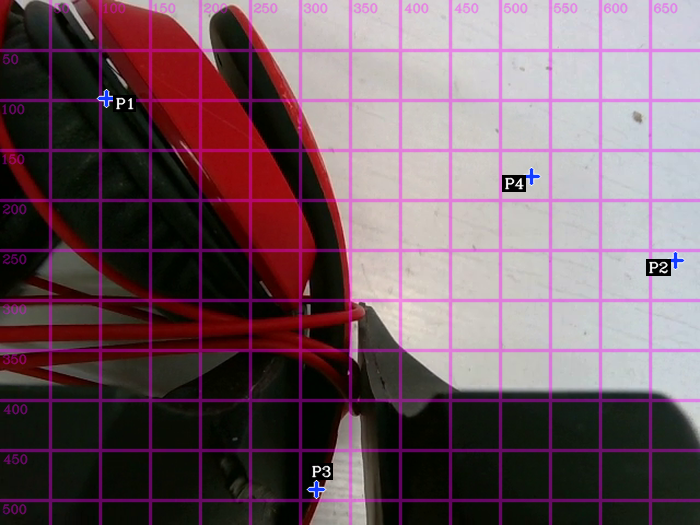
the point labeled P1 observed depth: 0.071 metres
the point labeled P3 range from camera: 0.117 metres
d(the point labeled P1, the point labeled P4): 0.174 metres
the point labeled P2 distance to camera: 0.213 metres
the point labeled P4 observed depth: 0.194 metres
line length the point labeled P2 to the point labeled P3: 0.208 metres
